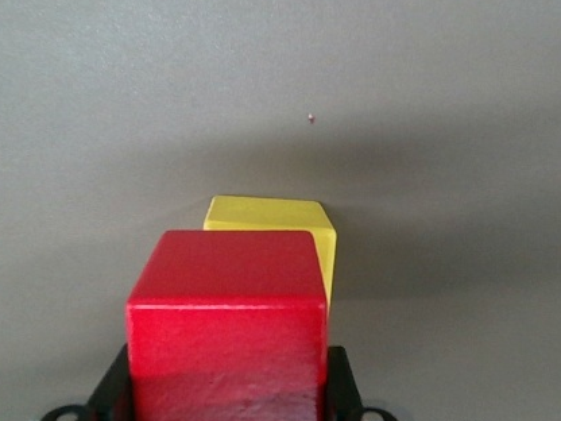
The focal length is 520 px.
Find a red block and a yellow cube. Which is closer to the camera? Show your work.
Red block: pixel (227, 306), depth ≈ 12.9 cm
Yellow cube: pixel (229, 212), depth ≈ 21.6 cm
Compare the depths: 12.9 < 21.6
Closer to the camera: red block
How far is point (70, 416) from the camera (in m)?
0.115
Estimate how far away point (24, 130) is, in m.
0.231
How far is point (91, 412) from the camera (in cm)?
11.8
